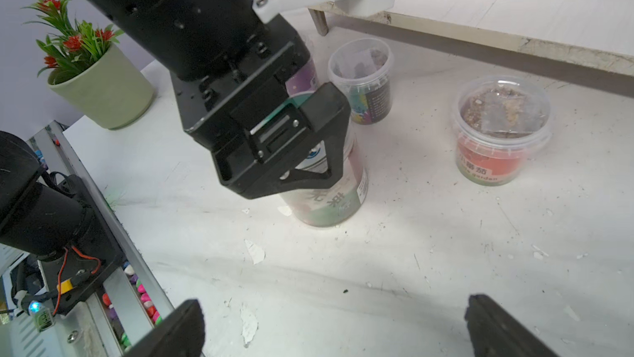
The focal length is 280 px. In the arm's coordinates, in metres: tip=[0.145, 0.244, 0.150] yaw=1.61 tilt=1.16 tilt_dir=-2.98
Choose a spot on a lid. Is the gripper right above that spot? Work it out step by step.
Lid: pixel (361, 60)
Where the gripper would land: (386, 356)
Gap right in the image ~ 0.008 m (as if seen from straight overhead; perspective puts the point's pixel left of the landing spot)
Gap up in the image ~ 0.234 m
Image right, in the arm's axes = (cos(yaw), sin(yaw)) = (cos(1.61), sin(1.61)) = (-0.039, 0.999)
Image up, in the arm's axes = (-sin(yaw), cos(yaw)) = (-0.999, -0.039)
Move = gap right * image right + gap up * image up = 0.008 * (-0.039, 0.999) + 0.234 * (-0.999, -0.039) = (-0.234, -0.001) m
New position = tip + move = (0.145, 0.244) + (-0.234, -0.001) = (-0.089, 0.243) m
Distance to move = sqrt((-0.234)**2 + (-0.001)**2) = 0.234 m
Lined up (within 0.02 m)? 0.234 >= 0.02, so no
